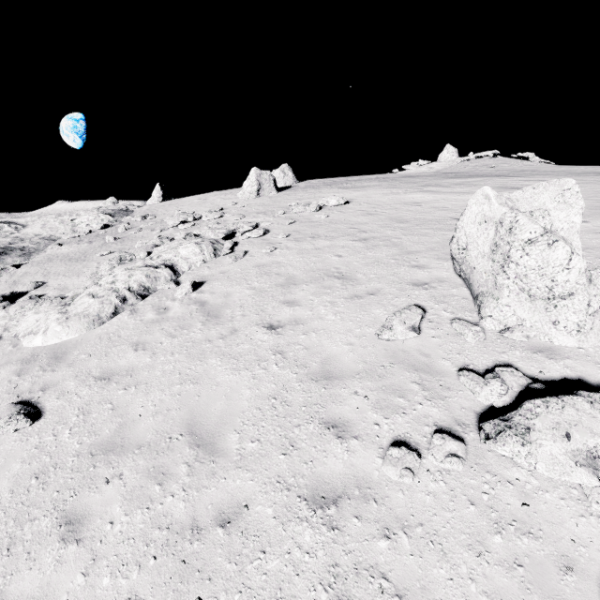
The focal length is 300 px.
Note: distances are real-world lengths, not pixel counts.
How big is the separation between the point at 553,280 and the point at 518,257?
2.29 ft

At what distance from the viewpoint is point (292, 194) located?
24.1 m

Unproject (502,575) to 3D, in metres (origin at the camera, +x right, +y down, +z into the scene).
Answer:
(2.21, 3.01, 3.28)

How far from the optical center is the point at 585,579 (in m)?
3.16

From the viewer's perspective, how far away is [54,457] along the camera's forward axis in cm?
541

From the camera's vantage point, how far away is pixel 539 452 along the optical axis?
12.6ft

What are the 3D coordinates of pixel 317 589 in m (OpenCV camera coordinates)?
(0.20, 3.29, 3.41)

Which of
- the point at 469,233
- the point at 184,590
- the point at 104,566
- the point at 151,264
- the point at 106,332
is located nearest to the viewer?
the point at 184,590

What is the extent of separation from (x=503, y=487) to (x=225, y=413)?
4.45 metres

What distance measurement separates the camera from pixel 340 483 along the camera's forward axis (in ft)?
14.1

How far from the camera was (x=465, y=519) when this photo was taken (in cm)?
373

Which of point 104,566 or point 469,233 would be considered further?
point 469,233

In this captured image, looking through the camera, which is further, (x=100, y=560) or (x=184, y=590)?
(x=100, y=560)

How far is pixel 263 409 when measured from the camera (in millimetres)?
5605

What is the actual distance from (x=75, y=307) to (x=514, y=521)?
38.5 feet

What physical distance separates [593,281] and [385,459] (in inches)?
203

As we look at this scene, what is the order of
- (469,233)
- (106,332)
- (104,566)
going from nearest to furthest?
(104,566) → (469,233) → (106,332)

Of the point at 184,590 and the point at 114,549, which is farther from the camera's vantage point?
the point at 114,549

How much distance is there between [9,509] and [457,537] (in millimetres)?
6574

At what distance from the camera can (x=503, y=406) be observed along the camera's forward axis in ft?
15.6

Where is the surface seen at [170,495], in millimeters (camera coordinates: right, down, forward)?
(-1963, 2955, 4535)

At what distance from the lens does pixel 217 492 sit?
446cm

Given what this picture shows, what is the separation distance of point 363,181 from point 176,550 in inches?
1072
